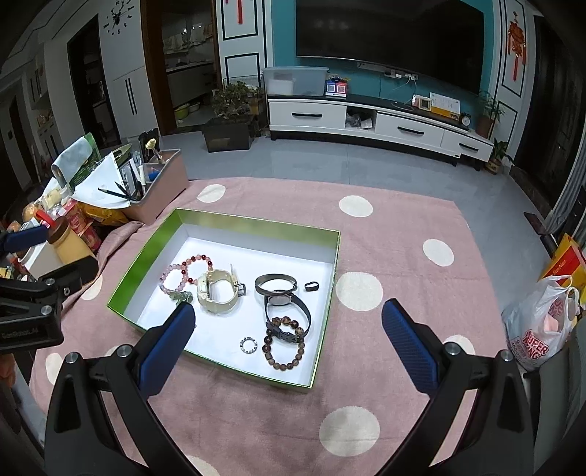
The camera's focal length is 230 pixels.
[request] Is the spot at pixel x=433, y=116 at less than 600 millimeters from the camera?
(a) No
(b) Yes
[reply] a
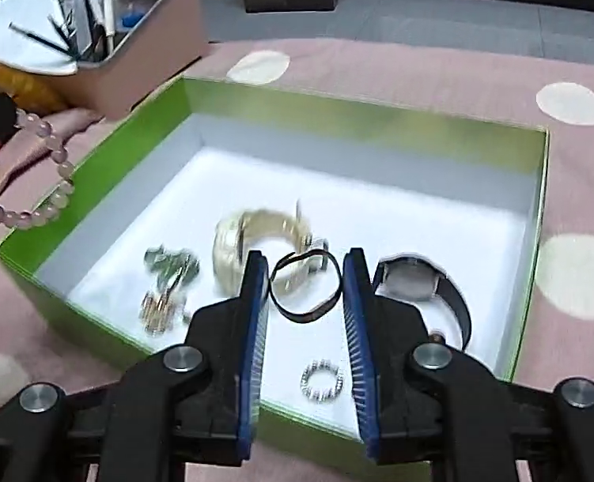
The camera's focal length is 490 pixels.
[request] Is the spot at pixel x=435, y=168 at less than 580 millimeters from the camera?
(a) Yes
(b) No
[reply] a
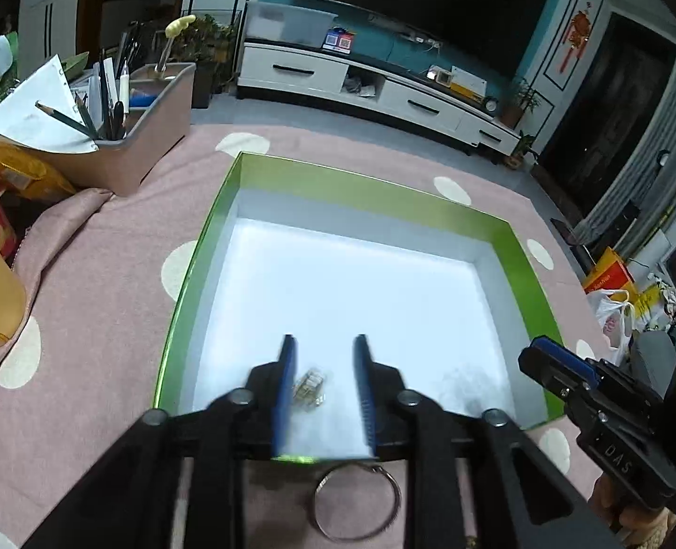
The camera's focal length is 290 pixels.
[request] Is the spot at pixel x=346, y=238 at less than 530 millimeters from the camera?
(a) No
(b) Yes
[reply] b
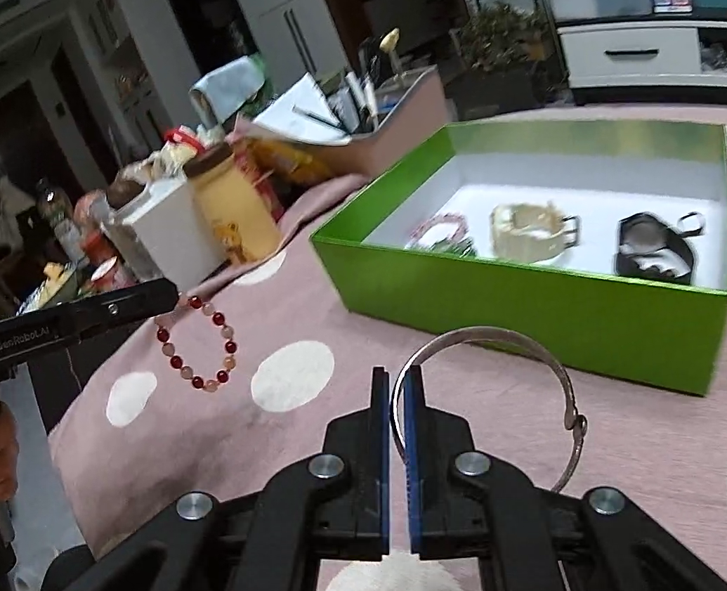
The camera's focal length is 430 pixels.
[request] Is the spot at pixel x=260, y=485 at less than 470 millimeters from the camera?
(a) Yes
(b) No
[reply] a
